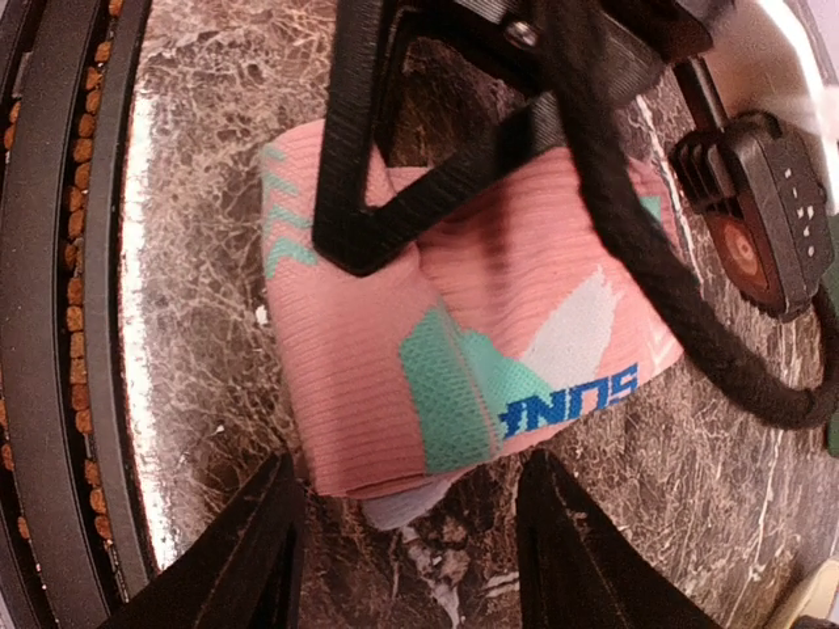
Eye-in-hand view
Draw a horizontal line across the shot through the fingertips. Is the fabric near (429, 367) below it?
no
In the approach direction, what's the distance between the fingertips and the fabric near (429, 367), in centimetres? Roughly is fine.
2cm
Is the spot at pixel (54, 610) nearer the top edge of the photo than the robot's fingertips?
no
